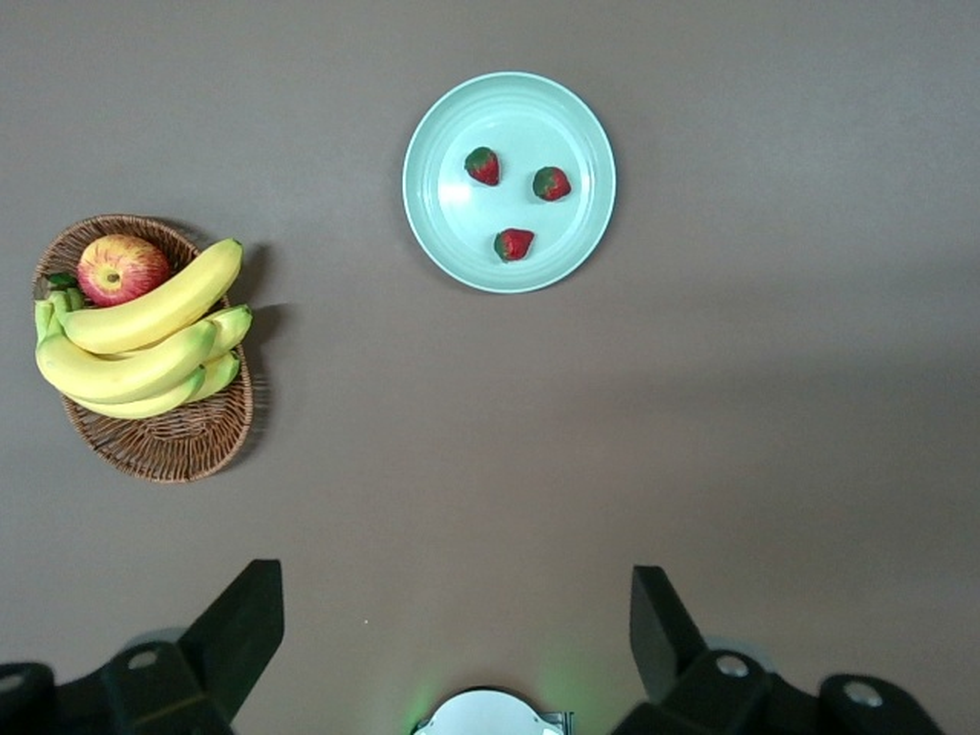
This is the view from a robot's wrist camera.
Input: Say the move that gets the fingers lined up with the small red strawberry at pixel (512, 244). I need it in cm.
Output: Right by 3 cm / up by 15 cm
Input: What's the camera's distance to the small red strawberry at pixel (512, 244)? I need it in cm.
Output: 56 cm
